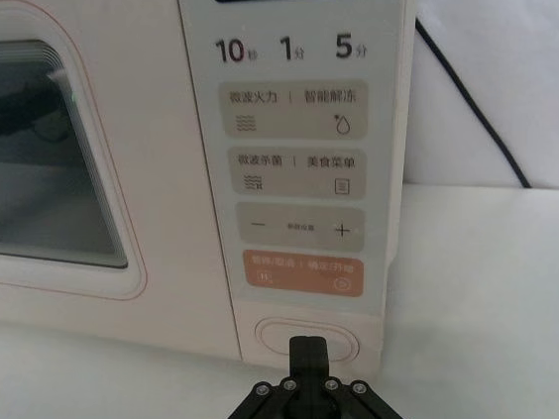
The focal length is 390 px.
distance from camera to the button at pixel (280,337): 0.21 meters
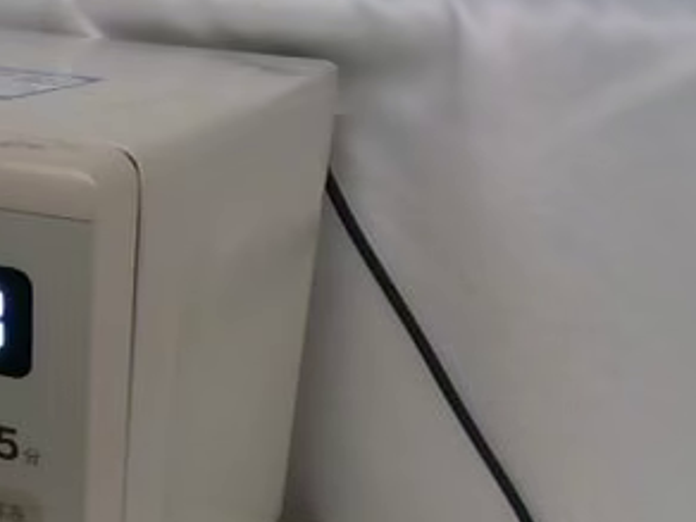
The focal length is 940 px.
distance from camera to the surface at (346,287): 0.49 meters
